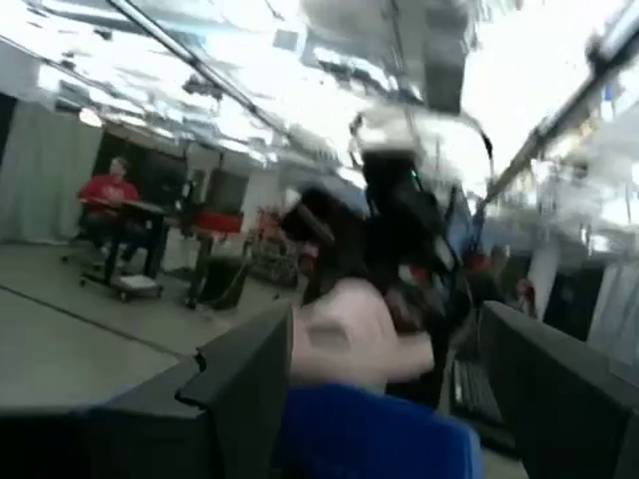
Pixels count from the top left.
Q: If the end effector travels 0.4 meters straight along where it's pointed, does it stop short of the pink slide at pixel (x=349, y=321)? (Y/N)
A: N.
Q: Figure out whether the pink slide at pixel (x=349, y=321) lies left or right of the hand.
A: Left.
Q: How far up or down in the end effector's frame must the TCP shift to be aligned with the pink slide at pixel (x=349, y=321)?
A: Down 0.131 meters.
